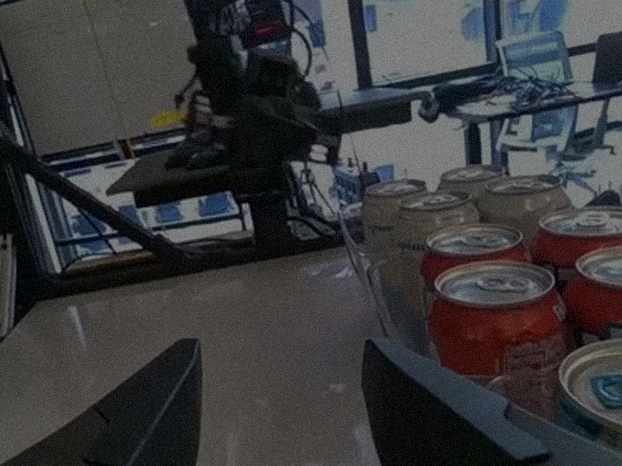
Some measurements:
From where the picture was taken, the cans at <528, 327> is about 235 mm away.
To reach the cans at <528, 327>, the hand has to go right.
